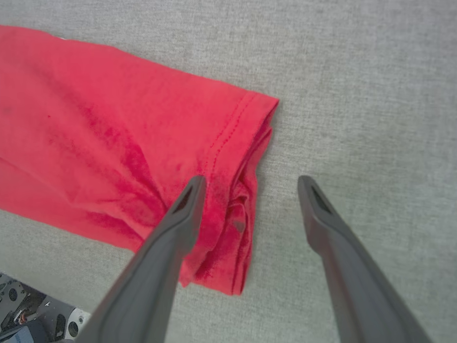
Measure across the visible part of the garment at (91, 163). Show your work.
Real size ≈ 13.0 cm
Endpoints: (70, 231), (126, 53)
Size in pixels = √((126 - 70)² + (231 - 53)²) = 187 px
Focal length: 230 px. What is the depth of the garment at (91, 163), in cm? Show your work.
Distance from the camera = focal length × real size / size in pixels = 230 × 13.0 / 187 = 16.0 cm
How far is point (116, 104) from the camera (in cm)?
14.5
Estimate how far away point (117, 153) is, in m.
0.146
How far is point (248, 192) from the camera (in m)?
0.133
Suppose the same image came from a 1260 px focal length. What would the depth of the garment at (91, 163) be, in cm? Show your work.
Distance from the camera = focal length × real size / size in pixels = 1260 × 13.0 / 187 = 87.6 cm
